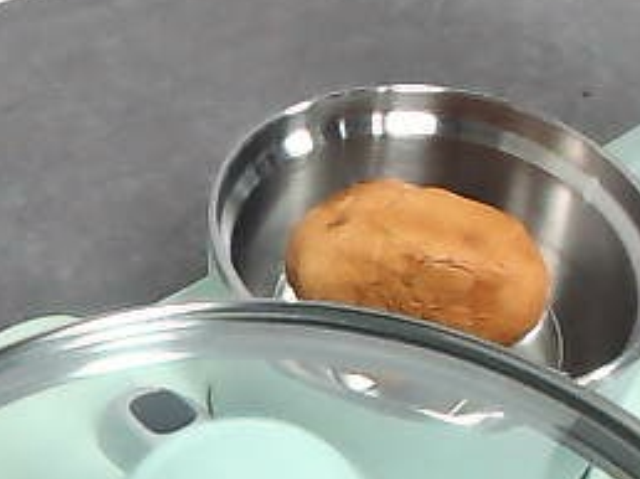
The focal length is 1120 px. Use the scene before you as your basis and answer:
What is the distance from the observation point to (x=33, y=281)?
54.3cm

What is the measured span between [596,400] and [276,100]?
50.3 cm

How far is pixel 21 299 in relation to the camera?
53.4cm

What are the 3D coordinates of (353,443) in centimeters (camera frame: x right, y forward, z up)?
(1.1, 35.3, -6.4)

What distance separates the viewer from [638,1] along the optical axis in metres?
0.784

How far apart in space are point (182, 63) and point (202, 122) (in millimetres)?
58

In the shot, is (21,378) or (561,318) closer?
(21,378)

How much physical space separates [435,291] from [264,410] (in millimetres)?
70

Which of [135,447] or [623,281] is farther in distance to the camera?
[623,281]

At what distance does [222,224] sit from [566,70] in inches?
15.57

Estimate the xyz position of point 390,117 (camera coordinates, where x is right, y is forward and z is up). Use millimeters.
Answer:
(28, 448, 48)

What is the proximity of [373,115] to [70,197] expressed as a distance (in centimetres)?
21.3

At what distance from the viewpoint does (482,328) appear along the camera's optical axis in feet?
1.252

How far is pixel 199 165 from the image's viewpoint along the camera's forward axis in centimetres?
62.0

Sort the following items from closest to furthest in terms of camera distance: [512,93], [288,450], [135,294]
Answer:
[288,450] → [135,294] → [512,93]

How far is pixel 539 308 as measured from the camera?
15.62 inches

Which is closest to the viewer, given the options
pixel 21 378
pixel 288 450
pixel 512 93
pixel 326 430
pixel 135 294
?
pixel 288 450

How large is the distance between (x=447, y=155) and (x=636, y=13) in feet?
1.227

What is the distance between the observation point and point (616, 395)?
1.197ft

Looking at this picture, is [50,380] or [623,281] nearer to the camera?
[50,380]

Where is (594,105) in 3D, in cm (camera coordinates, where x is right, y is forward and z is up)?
(16.4, 69.3, 8.0)

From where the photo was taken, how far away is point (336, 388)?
347 mm

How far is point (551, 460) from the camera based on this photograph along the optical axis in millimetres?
372
